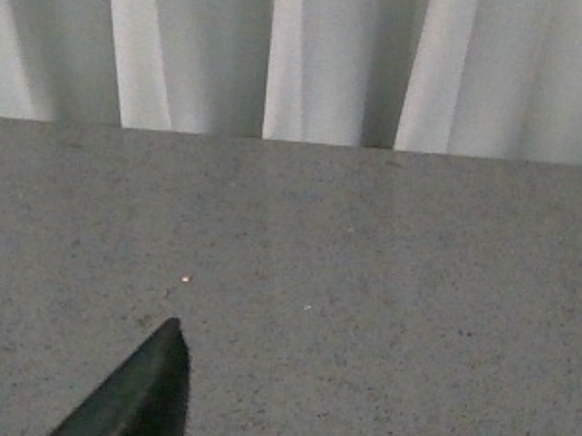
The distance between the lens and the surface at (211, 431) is 42.0 cm.
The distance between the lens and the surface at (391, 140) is 69.2 cm.
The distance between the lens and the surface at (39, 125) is 73.0 cm.
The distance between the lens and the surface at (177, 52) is 64.1 cm.
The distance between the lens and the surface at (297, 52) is 61.8 cm.
